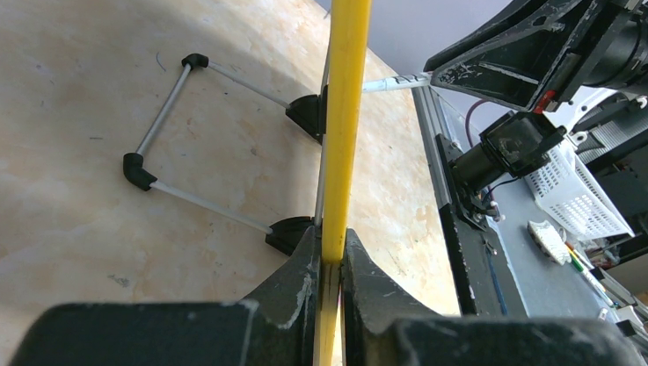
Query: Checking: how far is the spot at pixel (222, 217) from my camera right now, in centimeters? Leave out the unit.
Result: 25.6
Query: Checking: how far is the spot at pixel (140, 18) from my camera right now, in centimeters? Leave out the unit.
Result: 31.7
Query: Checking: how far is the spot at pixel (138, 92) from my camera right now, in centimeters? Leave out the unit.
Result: 27.0
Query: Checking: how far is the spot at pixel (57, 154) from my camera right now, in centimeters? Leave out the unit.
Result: 20.6
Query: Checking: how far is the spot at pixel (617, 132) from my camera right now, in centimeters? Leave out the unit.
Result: 450.4
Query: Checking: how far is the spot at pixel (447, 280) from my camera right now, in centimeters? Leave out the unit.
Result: 40.8
